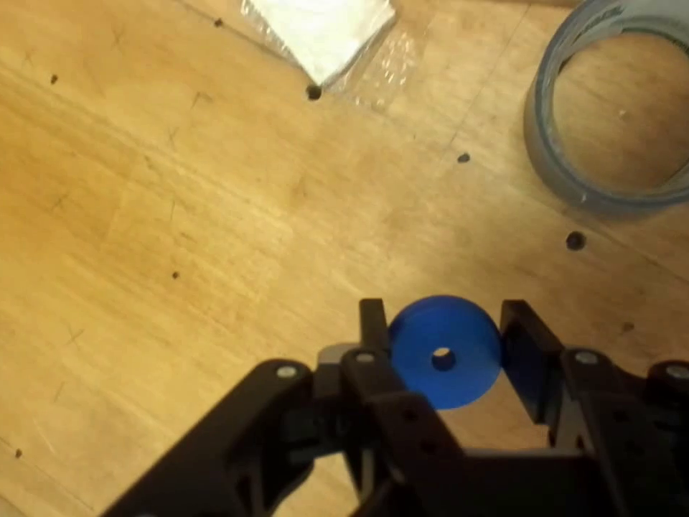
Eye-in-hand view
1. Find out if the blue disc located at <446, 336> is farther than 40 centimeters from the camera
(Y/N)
N
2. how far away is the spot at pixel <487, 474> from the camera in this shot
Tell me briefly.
Approximately 8.4 centimeters.
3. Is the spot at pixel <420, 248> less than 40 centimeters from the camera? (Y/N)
Y
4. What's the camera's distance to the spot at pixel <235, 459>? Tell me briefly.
Around 9.2 centimeters.
